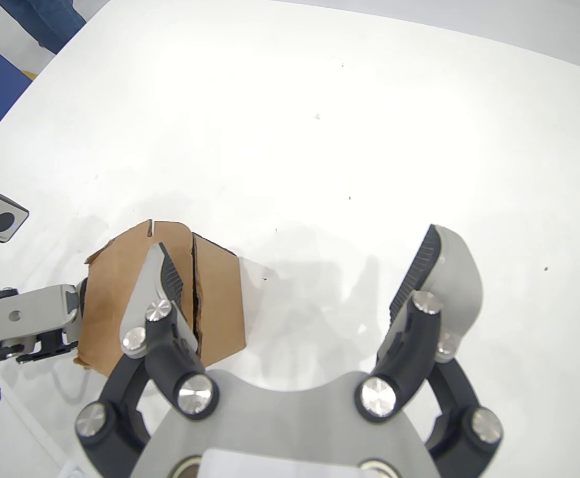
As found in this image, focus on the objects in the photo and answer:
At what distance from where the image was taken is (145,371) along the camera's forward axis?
8.0cm

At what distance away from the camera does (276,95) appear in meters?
0.293

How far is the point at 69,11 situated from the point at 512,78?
170.6 centimetres

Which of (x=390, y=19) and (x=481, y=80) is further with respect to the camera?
(x=390, y=19)

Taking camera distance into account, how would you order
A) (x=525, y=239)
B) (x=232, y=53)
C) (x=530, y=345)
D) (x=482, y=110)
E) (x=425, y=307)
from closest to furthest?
(x=425, y=307) < (x=530, y=345) < (x=525, y=239) < (x=482, y=110) < (x=232, y=53)

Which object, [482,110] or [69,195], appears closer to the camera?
[482,110]

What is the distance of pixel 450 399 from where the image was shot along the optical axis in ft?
0.251

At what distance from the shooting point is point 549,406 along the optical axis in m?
0.173

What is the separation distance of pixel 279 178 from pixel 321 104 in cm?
10.4

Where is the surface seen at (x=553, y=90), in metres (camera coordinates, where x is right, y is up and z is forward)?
(0.280, 0.156, 0.244)

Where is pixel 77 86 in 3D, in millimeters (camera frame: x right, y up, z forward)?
(-340, 244, 359)

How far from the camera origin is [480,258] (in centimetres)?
21.1

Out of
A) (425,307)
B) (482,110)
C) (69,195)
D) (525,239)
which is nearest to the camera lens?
(425,307)

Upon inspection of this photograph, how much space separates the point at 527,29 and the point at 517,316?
1704 millimetres

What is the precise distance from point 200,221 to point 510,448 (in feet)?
1.015

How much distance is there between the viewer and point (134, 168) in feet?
0.946

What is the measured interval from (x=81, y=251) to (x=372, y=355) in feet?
1.024

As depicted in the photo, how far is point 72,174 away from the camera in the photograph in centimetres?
30.1

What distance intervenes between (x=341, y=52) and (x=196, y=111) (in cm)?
19.6

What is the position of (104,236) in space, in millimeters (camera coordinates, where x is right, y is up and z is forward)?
(-203, 2, 264)

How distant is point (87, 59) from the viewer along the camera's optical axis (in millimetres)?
378

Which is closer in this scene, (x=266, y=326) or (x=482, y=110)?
(x=266, y=326)

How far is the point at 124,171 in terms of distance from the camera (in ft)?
0.949
